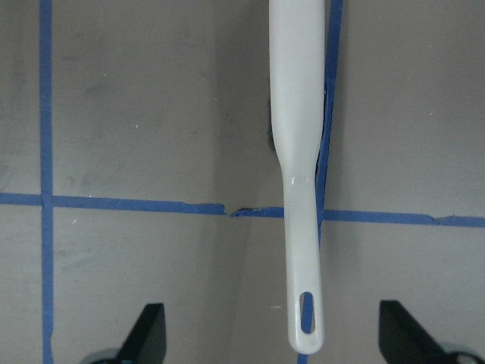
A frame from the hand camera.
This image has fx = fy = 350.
[request] What is the current distance between the fingertips and the brush handle near (297,20)?
[a] 19 centimetres
[b] 32 centimetres
[reply] a
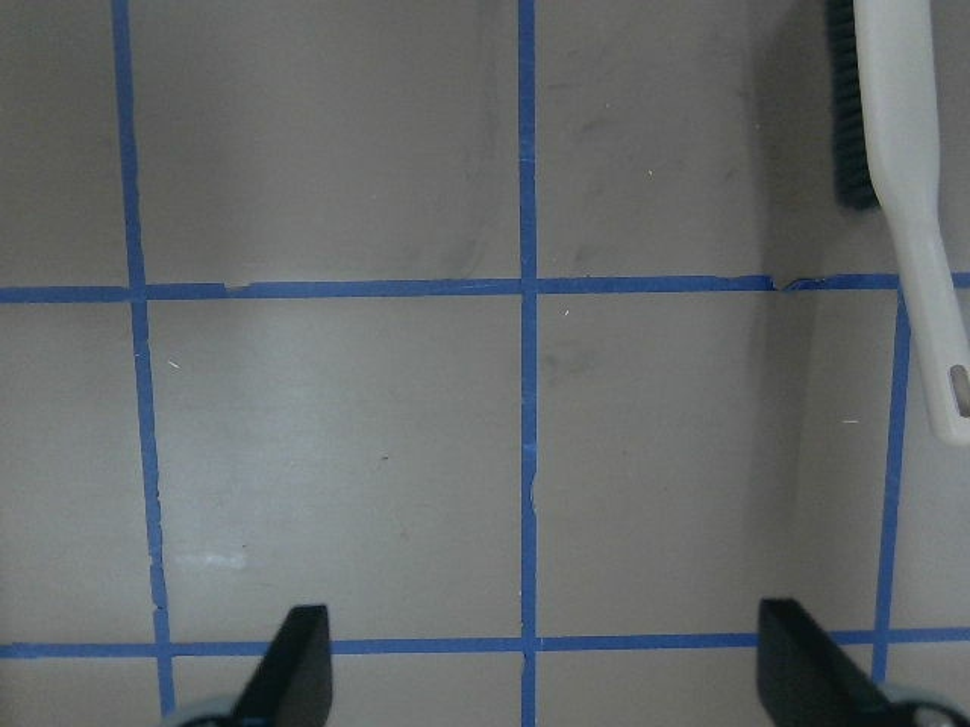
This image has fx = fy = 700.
[request] What is the current distance between the fingertips and the brush handle near (894,29)?
[a] 78 centimetres
[b] 38 centimetres
[c] 164 centimetres
[reply] b
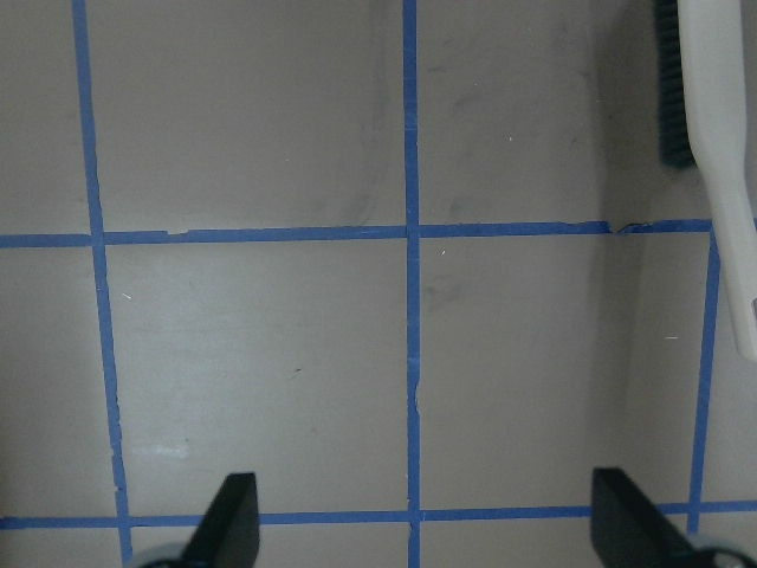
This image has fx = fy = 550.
[request] What is the current distance between the fingertips and the brush handle near (707,23)?
[a] 36 centimetres
[b] 58 centimetres
[c] 92 centimetres
[d] 148 centimetres
[reply] a
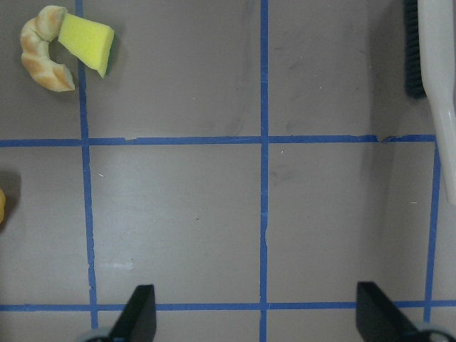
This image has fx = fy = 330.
[request] What is the current distance between the fingertips and the brush handle near (434,12)?
[a] 119 centimetres
[b] 69 centimetres
[c] 40 centimetres
[reply] c
